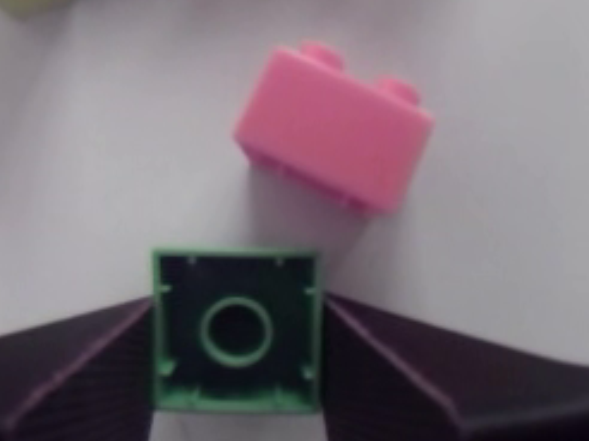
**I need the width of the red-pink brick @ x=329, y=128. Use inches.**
Close to 0.8 inches.

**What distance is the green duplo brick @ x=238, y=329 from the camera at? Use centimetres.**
9.9 centimetres or so.

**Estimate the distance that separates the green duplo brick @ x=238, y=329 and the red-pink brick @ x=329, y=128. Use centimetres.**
roughly 4.1 centimetres

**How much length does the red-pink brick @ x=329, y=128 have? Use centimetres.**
It's 3.1 centimetres long.

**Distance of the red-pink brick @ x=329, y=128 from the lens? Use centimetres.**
9.3 centimetres from the camera.

